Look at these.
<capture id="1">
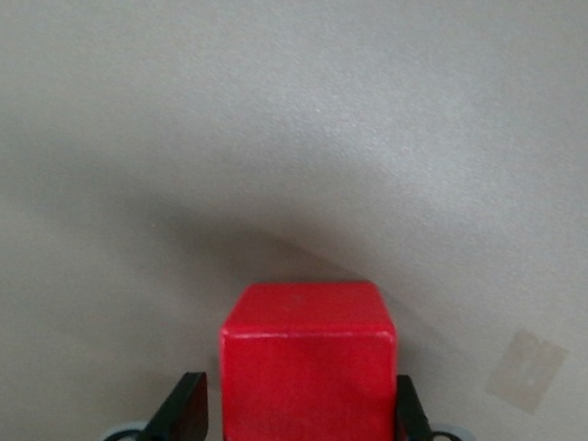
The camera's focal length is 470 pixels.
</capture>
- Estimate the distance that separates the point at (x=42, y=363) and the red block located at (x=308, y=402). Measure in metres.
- Around 0.114 meters
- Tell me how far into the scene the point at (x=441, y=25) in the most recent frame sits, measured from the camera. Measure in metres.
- Around 0.161 meters
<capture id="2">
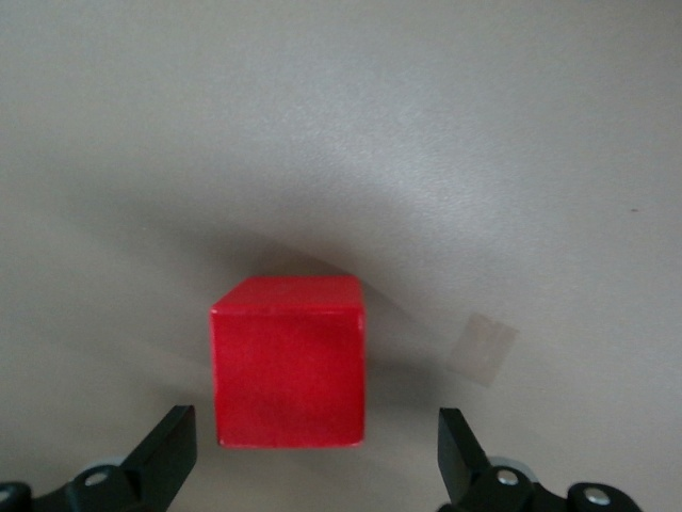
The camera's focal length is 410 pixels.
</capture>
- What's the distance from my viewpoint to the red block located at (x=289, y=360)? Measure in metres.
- Around 0.132 meters
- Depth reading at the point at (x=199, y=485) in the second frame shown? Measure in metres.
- Around 0.191 meters
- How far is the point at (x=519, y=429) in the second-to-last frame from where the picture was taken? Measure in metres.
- Around 0.178 meters
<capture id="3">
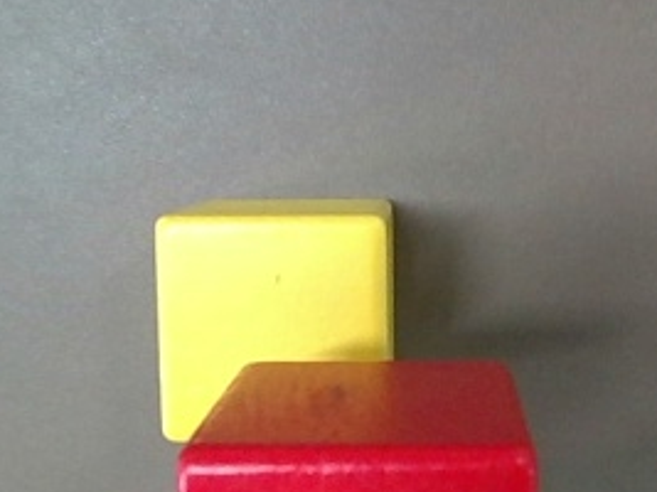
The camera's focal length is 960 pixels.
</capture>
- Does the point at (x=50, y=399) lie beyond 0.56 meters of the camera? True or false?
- False
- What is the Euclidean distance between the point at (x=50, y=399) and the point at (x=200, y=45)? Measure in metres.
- Around 0.104 meters
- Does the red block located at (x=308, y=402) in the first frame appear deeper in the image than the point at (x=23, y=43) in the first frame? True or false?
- False
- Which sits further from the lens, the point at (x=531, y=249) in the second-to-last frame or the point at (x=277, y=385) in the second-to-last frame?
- The point at (x=531, y=249) in the second-to-last frame
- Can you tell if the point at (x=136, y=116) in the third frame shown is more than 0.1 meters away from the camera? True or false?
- True
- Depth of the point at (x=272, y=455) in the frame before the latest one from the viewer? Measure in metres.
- Around 0.189 meters
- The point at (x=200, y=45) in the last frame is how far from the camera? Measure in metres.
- Around 0.249 meters
